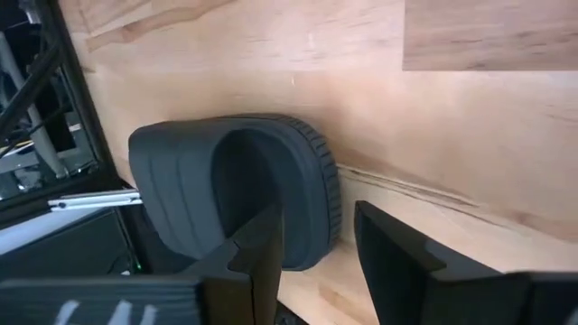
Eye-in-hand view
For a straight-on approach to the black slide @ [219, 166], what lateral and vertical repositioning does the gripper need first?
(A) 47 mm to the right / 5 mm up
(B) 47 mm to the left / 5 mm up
(B)

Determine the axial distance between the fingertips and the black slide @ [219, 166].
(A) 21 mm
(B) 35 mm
(B)

